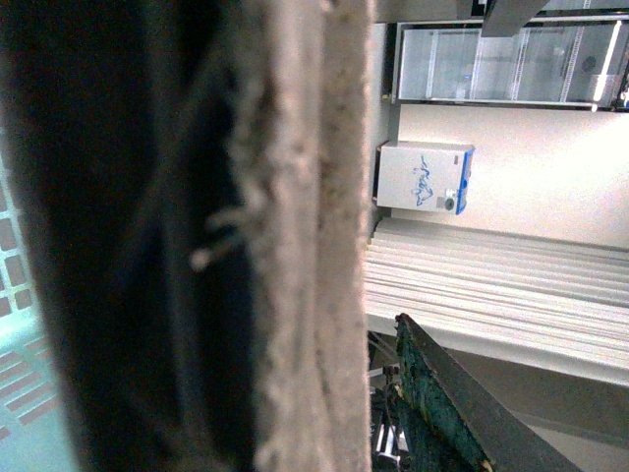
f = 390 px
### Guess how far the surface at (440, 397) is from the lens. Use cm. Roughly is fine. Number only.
7

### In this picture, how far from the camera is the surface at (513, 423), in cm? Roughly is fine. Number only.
7

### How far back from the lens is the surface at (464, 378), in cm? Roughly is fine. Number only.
8

